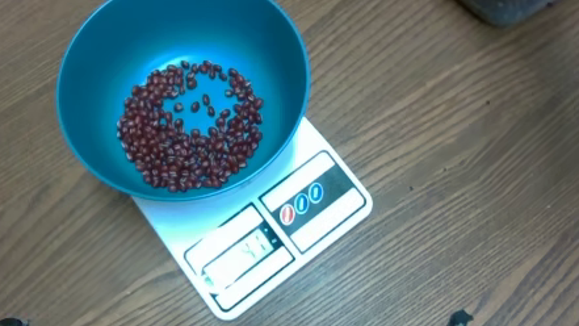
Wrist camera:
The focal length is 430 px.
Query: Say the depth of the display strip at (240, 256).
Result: 322 millimeters
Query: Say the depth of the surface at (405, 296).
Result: 336 millimeters
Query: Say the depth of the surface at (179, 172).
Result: 314 millimeters
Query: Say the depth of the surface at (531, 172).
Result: 377 millimeters
